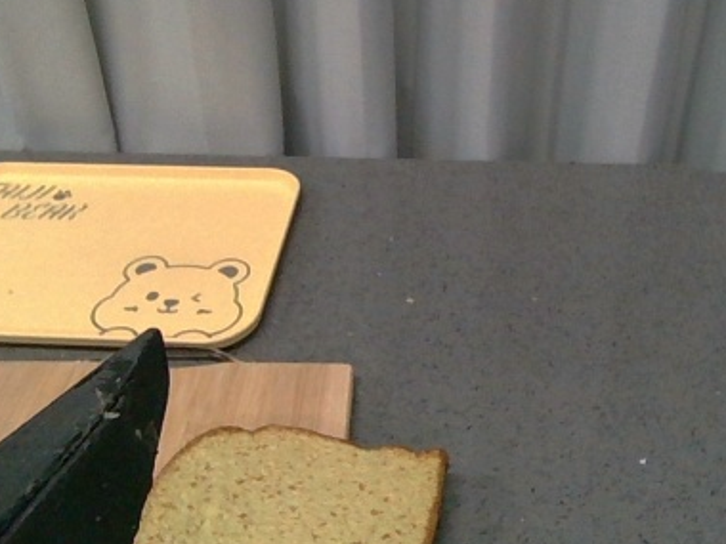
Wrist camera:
how far left-right is the bread located at (293, 527) relative to the hand
=> 6.2 cm left
What distance along the pointing axis separates the jaws from the bread located at (293, 527)?
=> Around 15.9 cm
in gripper-cam coordinates, is the bread located at (293, 527) an up move or a down move?
=> Down
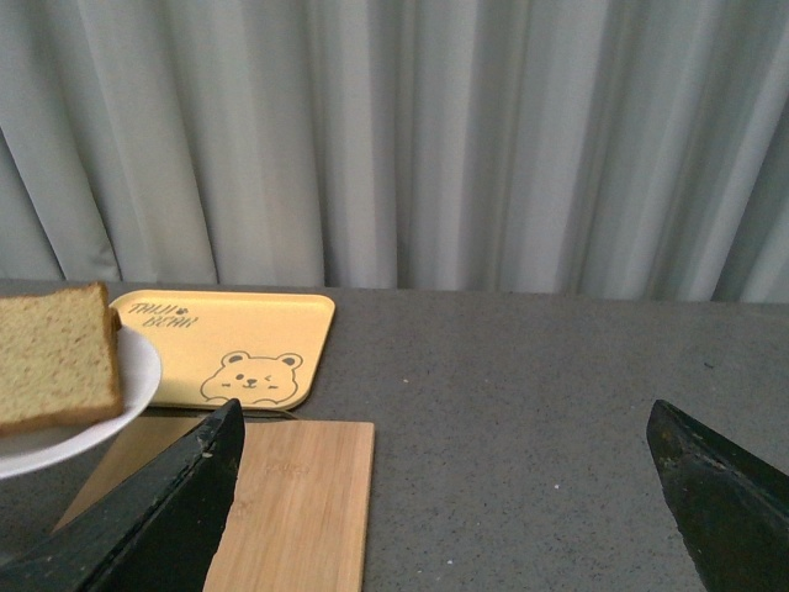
how far left-right is the bread located at (58, 348) relative to the hand
=> 26.5 cm left
What distance along the pointing axis separates the jaws from the bread located at (58, 348)?
=> Around 22.6 cm
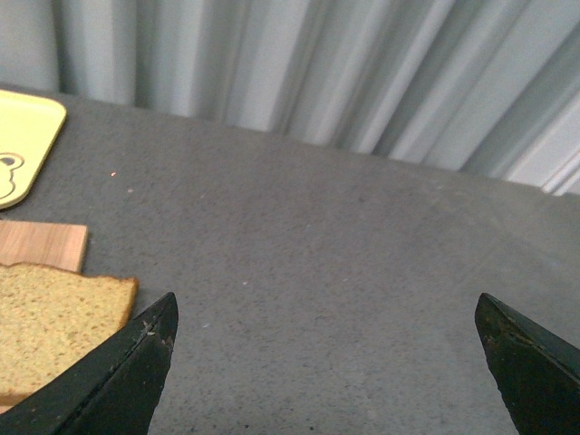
how far left-right is the bread located at (59, 313) relative to the hand
=> 19.9 cm left
What distance along the pointing axis separates the jaws from the bread located at (59, 313)?
=> Around 14.1 cm
